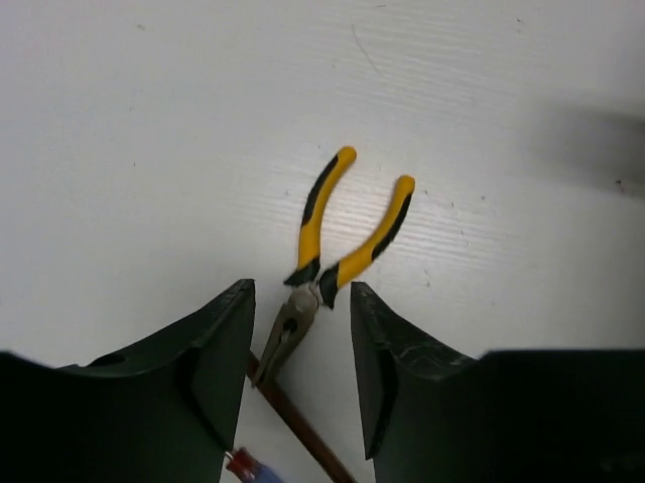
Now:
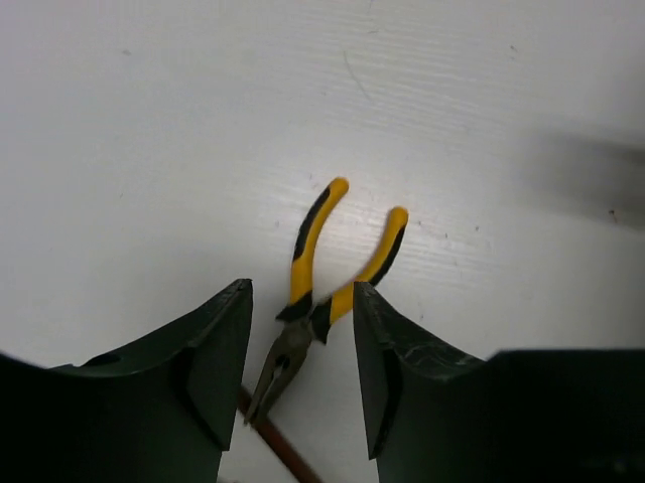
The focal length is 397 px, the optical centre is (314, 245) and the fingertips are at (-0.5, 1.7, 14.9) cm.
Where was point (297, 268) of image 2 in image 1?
[305, 233]
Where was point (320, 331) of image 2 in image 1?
[328, 296]
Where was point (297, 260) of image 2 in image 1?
[305, 225]
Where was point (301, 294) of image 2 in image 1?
[309, 258]
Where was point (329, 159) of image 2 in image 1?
[337, 129]
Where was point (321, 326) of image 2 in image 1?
[329, 290]
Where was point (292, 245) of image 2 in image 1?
[300, 212]
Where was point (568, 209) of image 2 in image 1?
[577, 180]
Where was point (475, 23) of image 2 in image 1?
out of view
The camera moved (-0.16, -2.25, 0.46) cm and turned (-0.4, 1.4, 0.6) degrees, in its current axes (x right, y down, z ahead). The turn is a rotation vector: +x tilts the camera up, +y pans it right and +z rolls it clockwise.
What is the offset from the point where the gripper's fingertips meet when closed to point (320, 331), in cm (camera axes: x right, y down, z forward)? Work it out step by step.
Same point in image 1: (328, 296)
Lens distortion: small
With the camera's turn undone = (328, 296) rotated by (0.4, -1.4, -0.6) degrees = (319, 293)
Disparity in y = 293 - 331 = -38 px
Pixels from centre = 293 - 245 = 48 px
Depth = (focal length * move down - pixels from centre * move ahead) / disparity = (397 * (-2.25) - 48 * 0.46) / (-38) = (-893.25 - 22.08) / (-38) = -915.33 / (-38) = 24.1 cm
Right of the camera = (x - centre x) * depth / focal length = (320 - 314) * 24.1 / 397 = 0.4 cm
Down from the camera = (y - centre y) * depth / focal length = (331 - 245) * 24.1 / 397 = 5.2 cm
Offset = (right, down, depth) - fingertips = (0.4, 5.2, 24.1) - (-0.5, 1.7, 14.9) = (0.9, 3.5, 9.2) cm
Would closing now pinch that exact spot? no
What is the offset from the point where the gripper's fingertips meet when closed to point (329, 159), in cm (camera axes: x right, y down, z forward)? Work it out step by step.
Same point in image 1: (337, 129)
Lens distortion: small
With the camera's turn undone = (337, 129) rotated by (0.4, -1.4, -0.6) degrees = (326, 126)
Disparity in y = 126 - 159 = -33 px
Pixels from centre = 126 - 245 = -119 px
Depth = (focal length * move down - pixels from centre * move ahead) / disparity = (397 * (-2.25) - (-119) * 0.46) / (-33) = (-893.25 - (-54.74)) / (-33) = -838.51 / (-33) = 25.4 cm
Right of the camera = (x - centre x) * depth / focal length = (329 - 314) * 25.4 / 397 = 1.0 cm
Down from the camera = (y - centre y) * depth / focal length = (159 - 245) * 25.4 / 397 = -5.5 cm
Offset = (right, down, depth) - fingertips = (1.0, -5.5, 25.4) - (-0.5, 1.7, 14.9) = (1.5, -7.2, 10.5) cm
Would closing now pinch that exact spot? no
